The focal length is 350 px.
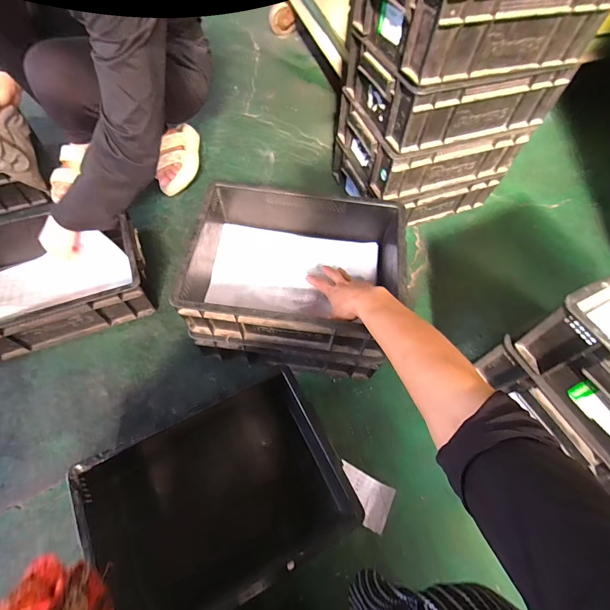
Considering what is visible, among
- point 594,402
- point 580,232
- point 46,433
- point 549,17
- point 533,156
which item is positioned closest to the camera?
point 594,402

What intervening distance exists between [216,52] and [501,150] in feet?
3.306

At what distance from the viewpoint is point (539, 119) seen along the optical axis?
2.246 feet

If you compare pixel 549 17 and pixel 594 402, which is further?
pixel 549 17

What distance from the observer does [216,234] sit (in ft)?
2.066

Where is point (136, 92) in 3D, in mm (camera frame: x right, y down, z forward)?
(-266, -335, 550)

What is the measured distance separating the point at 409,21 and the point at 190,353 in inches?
25.83

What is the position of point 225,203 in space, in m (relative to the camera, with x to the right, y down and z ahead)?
(-0.147, -0.188, 0.642)

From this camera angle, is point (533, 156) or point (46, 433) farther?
point (533, 156)

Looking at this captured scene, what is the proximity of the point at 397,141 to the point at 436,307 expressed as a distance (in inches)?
14.77

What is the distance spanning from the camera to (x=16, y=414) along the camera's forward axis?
61.8 cm

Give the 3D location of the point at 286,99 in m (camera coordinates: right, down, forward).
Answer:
(-0.060, -0.652, 1.105)

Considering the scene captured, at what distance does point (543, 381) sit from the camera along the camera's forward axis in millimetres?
446

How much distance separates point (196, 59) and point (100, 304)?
56.7 centimetres

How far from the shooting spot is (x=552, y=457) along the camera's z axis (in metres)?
0.233

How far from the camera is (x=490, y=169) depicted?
0.786 meters

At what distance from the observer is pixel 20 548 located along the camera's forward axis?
0.522m

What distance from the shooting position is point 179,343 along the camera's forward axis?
2.280 ft

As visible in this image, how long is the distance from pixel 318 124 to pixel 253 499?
0.989m

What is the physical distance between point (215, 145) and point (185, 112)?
0.212 metres

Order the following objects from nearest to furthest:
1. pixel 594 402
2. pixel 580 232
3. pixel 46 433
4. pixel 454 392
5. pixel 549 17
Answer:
pixel 454 392 < pixel 594 402 < pixel 549 17 < pixel 46 433 < pixel 580 232

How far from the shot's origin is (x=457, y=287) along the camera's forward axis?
787 mm

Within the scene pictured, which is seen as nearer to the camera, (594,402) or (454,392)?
(454,392)
